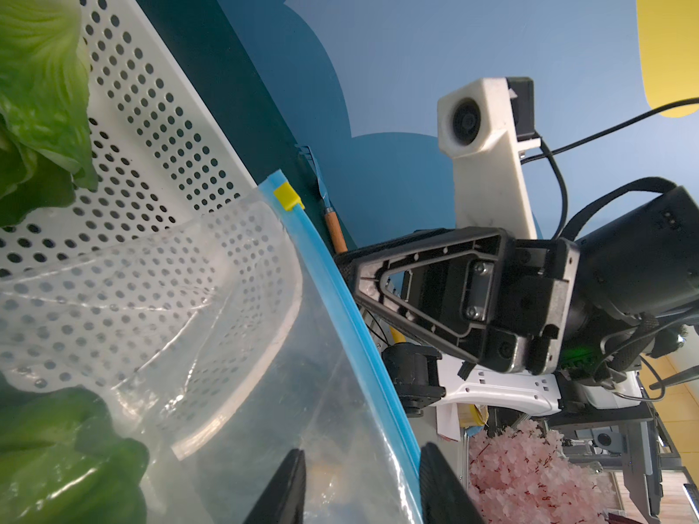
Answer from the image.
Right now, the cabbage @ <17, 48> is 9.8 inches from the gripper tips.
